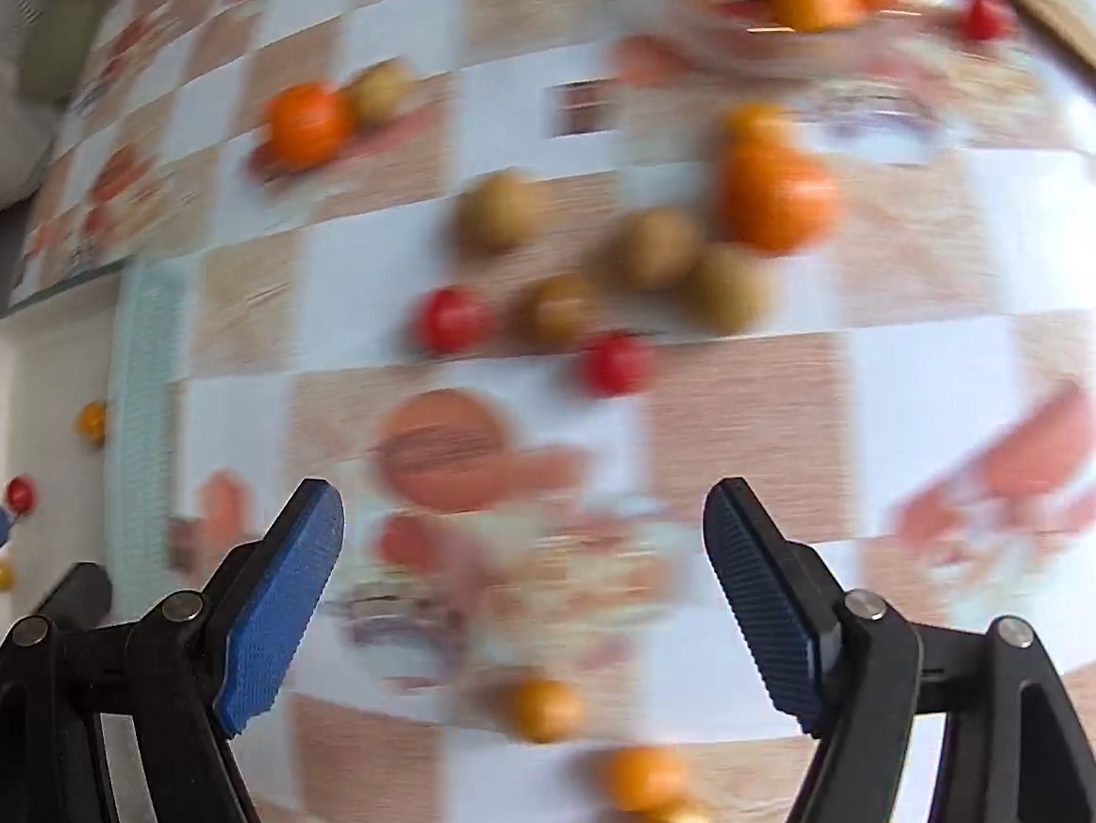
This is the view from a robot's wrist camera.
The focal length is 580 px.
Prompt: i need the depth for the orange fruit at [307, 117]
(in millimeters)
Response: Approx. 213 millimeters

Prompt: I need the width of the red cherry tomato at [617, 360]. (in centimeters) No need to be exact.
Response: Approx. 2 centimeters

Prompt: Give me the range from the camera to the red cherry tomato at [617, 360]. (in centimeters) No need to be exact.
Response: Approx. 17 centimeters

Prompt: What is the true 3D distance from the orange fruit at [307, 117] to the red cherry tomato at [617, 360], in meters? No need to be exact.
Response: Approx. 0.16 meters

